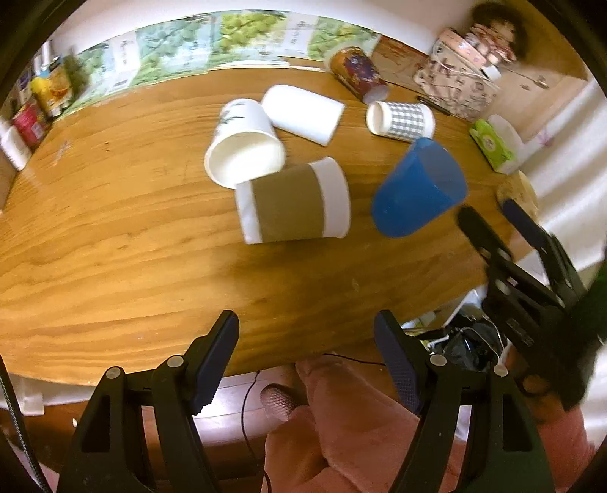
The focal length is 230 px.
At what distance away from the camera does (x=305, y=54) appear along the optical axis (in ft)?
1.22

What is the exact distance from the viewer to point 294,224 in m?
0.18

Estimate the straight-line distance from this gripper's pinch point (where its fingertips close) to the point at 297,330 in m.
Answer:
0.07

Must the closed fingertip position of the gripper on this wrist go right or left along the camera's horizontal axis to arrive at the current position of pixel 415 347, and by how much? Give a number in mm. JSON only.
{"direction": "right", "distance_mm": 43}

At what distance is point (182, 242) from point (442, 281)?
0.29 metres

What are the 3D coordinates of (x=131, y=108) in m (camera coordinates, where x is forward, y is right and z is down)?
(0.230, -0.264, -0.222)

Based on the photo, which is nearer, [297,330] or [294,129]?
[297,330]

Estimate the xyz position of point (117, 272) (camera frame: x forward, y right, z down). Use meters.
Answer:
(0.167, -0.176, 0.018)

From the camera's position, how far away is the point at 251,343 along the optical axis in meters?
0.18

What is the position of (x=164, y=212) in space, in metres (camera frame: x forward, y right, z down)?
(0.197, -0.137, -0.040)

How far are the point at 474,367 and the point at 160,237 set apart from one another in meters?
0.84

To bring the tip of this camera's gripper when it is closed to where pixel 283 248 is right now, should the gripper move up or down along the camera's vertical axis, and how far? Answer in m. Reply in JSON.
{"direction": "up", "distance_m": 0.040}

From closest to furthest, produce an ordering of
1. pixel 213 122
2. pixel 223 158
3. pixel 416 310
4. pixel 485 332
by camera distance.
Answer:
pixel 223 158 < pixel 416 310 < pixel 213 122 < pixel 485 332

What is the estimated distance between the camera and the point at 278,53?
0.35 meters

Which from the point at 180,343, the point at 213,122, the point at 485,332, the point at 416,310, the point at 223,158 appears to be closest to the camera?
the point at 180,343

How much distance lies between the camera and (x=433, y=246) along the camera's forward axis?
10.35 inches

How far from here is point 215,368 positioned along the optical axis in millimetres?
82

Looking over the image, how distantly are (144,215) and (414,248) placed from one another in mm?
297

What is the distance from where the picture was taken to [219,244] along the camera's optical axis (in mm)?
202

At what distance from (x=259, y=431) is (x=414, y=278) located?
908 mm

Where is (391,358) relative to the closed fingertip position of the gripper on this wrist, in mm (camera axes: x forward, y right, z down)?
(-46, 36, 8)

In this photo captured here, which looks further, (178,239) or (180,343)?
(178,239)

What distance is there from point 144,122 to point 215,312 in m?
0.28

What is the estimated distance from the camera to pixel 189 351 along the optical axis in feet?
0.26

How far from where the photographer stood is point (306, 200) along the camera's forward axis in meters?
0.17

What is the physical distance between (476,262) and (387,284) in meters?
0.18

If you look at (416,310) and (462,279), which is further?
(462,279)
